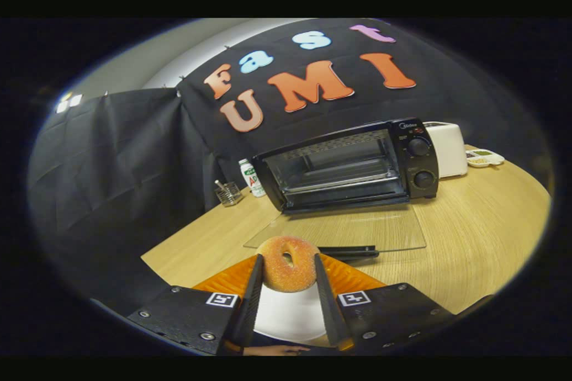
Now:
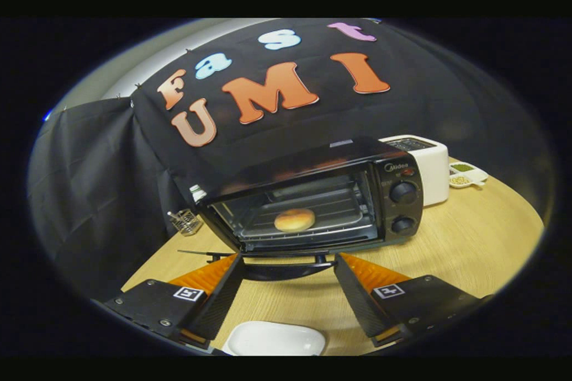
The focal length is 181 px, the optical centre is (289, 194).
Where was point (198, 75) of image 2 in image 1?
[243, 70]
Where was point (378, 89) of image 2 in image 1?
[405, 85]
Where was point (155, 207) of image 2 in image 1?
[198, 185]
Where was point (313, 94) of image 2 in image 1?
[349, 88]
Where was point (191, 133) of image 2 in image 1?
[239, 120]
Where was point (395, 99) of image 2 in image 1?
[421, 94]
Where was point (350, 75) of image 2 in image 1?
[379, 72]
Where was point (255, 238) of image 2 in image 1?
[299, 191]
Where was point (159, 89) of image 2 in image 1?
[206, 81]
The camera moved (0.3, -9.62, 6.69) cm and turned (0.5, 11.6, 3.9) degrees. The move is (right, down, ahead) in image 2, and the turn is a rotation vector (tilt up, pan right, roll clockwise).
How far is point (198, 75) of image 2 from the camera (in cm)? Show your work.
Match in image 1: (243, 70)
Lens distortion: too large to triangulate
Estimated depth ≈ 64.6 cm
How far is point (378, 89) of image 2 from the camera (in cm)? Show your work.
Match in image 1: (405, 85)
Lens distortion: too large to triangulate
Estimated depth ≈ 57.1 cm
